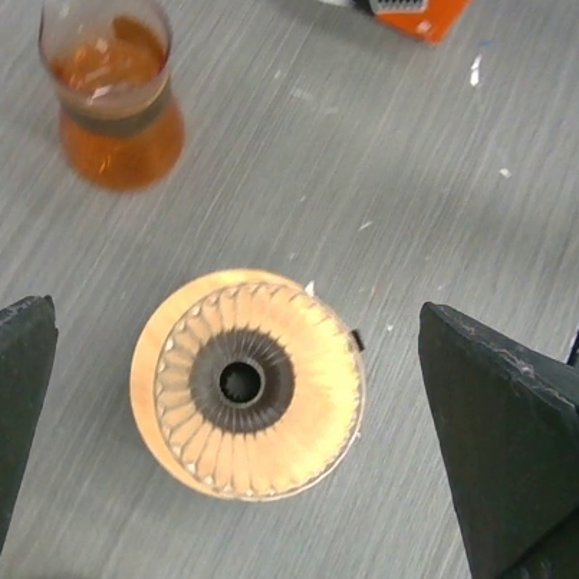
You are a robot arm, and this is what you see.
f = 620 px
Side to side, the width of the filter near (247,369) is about 12.3 centimeters.
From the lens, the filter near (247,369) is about 34.5 centimeters away.
